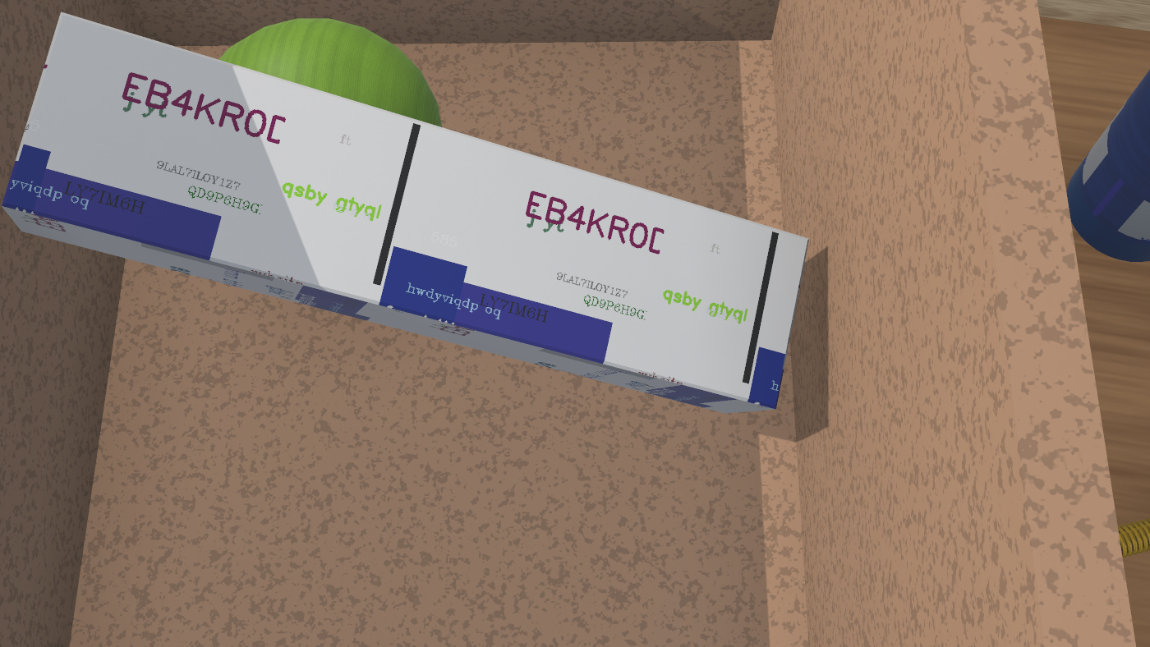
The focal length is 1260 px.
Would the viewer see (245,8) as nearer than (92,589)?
No

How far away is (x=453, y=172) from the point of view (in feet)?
1.069

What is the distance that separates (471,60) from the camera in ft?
1.560

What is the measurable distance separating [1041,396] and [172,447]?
30.9cm

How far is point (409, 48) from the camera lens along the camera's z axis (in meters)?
0.478

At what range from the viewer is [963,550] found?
0.225 m

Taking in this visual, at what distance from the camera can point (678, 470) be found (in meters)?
0.417

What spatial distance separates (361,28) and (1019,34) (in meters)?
0.219

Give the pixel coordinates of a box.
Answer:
(399, 222)

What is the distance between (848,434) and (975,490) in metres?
0.113

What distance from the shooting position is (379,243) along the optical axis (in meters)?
0.318

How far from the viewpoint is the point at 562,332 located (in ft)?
1.082

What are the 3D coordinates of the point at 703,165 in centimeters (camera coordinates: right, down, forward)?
(4.7, -5.7, 45.7)

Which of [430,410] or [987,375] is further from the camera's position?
[430,410]

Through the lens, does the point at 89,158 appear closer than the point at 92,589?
Yes

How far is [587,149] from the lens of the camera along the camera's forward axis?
461mm

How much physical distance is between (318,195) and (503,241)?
0.048 metres

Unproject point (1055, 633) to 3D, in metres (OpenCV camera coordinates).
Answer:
(0.070, 0.045, 0.184)
